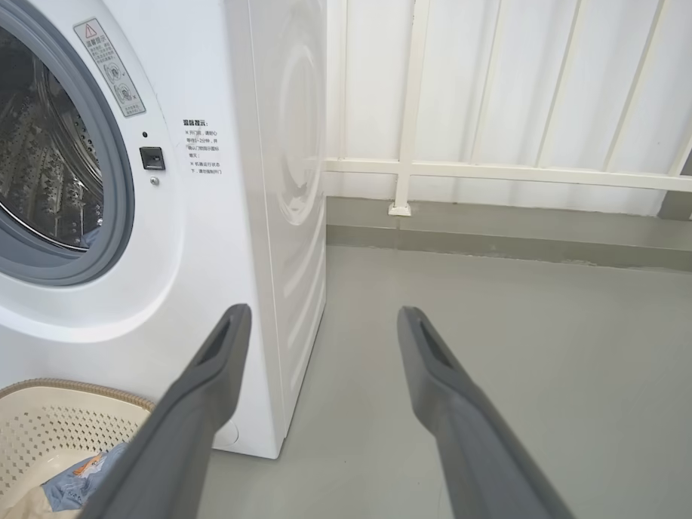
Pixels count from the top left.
I'm trying to figure out if the spot at x=284, y=416 or the spot at x=407, y=170 is closer to the camera. Which?
The spot at x=284, y=416

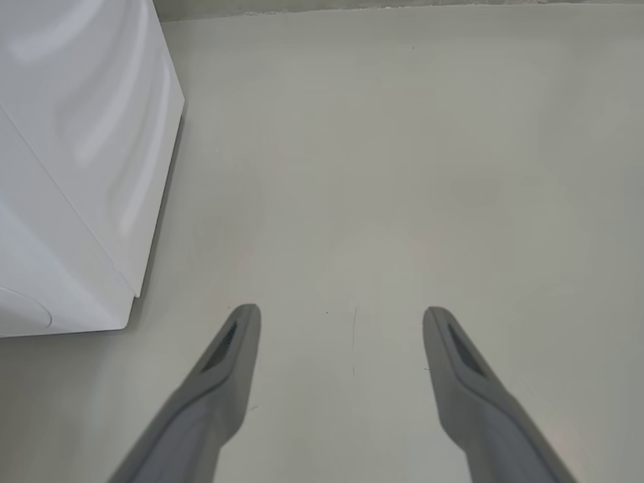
I'm trying to figure out if the spot at x=361, y=56 or the spot at x=521, y=295 is closer to the camera. Which?
The spot at x=521, y=295

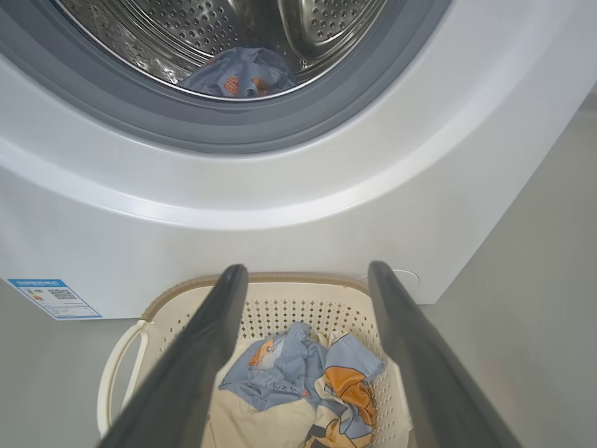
I'm trying to figure out if the spot at x=273, y=339 or the spot at x=172, y=208 is closer to the camera. Which?
The spot at x=172, y=208

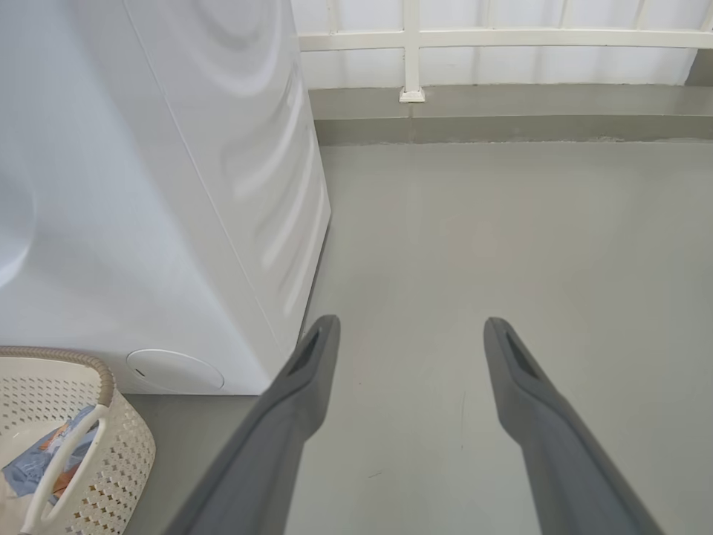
I'm trying to figure out if the spot at x=31, y=258 or the spot at x=98, y=163 is closer to the camera. Which?
The spot at x=98, y=163

